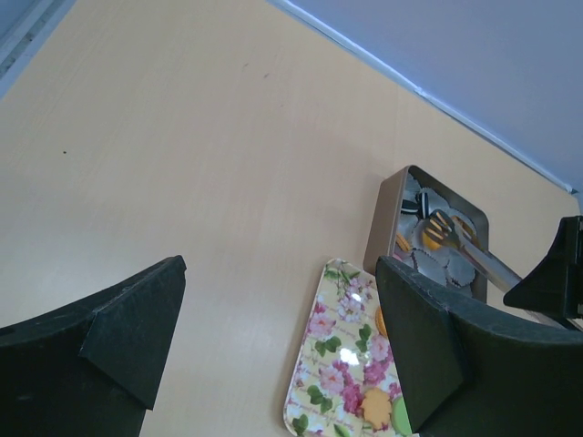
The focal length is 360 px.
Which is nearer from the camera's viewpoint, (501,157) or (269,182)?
(269,182)

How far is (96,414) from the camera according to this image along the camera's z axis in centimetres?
8.4

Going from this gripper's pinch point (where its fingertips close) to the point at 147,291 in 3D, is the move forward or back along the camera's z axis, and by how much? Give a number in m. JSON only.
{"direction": "back", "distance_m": 0.038}

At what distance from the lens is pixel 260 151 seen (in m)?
0.478

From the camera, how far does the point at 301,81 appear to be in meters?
0.560

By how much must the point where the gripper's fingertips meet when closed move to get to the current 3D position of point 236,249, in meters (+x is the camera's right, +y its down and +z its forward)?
(-0.061, 0.014, 0.266)

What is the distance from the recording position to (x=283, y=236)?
17.78 inches

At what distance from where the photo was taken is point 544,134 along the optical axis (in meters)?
0.764

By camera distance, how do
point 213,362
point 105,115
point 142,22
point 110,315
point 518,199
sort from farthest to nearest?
point 518,199 → point 142,22 → point 105,115 → point 213,362 → point 110,315

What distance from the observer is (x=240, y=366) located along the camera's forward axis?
1.228ft

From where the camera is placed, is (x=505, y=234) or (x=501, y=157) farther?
(x=501, y=157)

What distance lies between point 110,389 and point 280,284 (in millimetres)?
339

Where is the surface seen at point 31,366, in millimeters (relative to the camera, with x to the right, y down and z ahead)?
(-47, 26, 63)

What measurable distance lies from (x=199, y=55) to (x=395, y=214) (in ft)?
1.138

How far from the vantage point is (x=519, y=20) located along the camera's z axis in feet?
1.882

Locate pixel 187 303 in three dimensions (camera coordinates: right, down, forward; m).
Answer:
(-0.111, 0.084, 0.371)

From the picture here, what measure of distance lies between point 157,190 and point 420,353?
1.173ft

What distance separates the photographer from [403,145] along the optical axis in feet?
2.052

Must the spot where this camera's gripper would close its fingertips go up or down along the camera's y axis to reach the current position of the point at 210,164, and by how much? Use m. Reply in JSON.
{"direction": "up", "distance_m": 0.089}

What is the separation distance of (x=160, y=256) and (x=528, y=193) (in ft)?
2.539

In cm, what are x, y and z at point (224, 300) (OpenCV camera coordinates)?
(-7.6, 8.5, 39.0)

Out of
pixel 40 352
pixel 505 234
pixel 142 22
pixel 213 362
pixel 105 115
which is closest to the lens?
pixel 40 352

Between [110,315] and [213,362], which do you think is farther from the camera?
[213,362]

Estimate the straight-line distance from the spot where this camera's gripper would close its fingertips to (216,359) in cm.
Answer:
26.0

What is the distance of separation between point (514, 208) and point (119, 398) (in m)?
0.808

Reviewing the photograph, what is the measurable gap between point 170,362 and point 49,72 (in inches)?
13.27

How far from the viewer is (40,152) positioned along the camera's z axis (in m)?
0.354
